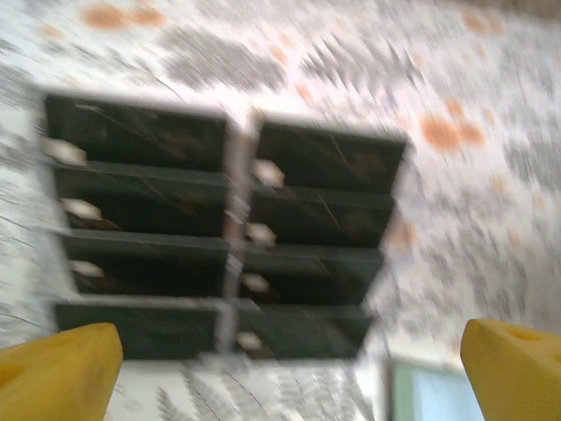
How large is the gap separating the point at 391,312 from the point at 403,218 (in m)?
0.087

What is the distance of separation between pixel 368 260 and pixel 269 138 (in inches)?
3.43

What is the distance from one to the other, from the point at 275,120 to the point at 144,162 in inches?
2.69

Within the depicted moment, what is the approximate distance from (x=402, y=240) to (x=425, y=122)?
15.6 centimetres

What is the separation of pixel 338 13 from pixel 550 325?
0.412 meters

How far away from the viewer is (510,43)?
502 mm

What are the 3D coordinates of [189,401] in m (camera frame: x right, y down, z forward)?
(-0.055, 0.114, 0.205)

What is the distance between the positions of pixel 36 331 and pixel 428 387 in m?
0.256

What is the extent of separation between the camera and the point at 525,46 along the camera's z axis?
0.507 metres

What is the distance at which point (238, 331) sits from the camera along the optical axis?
0.653 ft

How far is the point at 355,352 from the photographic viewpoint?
0.221 meters

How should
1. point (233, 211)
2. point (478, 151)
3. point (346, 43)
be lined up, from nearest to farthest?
point (233, 211) → point (478, 151) → point (346, 43)

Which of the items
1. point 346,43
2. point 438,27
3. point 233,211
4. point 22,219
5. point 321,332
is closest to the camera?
point 233,211

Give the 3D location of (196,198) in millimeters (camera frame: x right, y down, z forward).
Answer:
(-43, -6, 176)

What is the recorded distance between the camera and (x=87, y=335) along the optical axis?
8.2 cm

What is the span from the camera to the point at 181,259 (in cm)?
18.1

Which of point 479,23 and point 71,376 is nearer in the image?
point 71,376

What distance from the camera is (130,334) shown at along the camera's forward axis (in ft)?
0.627

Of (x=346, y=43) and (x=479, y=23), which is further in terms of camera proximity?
(x=479, y=23)

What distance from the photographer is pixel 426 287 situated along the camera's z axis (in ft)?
0.905

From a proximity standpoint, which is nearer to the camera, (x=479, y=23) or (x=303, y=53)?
(x=303, y=53)

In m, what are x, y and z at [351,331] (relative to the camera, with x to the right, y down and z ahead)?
(0.043, 0.073, 0.208)

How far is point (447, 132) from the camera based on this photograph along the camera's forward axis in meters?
0.374
